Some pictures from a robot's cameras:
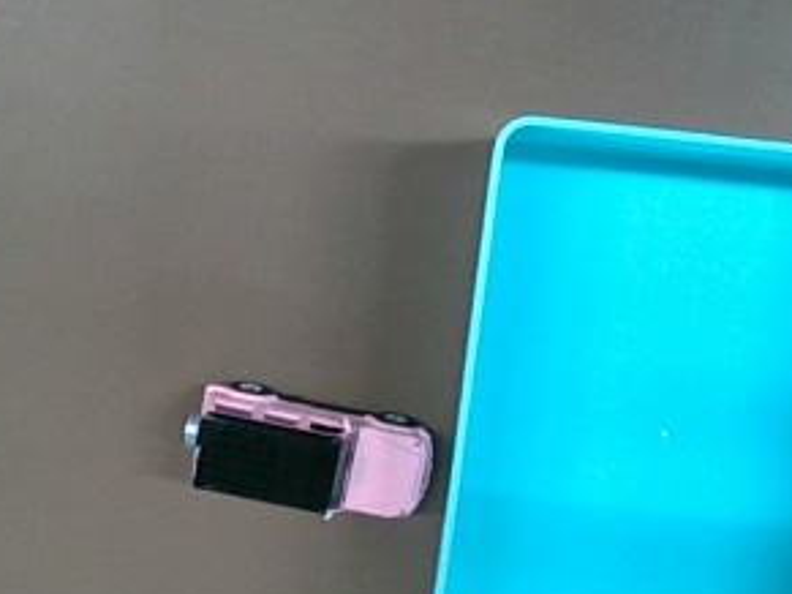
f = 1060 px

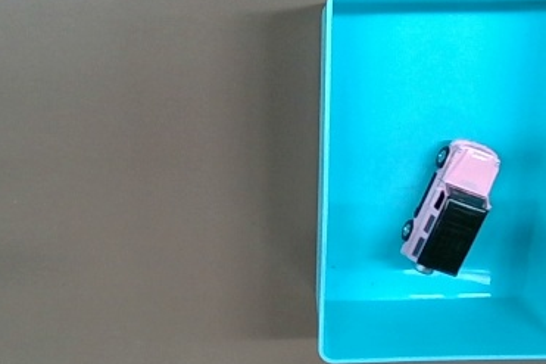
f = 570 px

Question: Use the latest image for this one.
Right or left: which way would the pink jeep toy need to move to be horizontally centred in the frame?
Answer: left

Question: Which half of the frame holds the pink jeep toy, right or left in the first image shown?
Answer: left

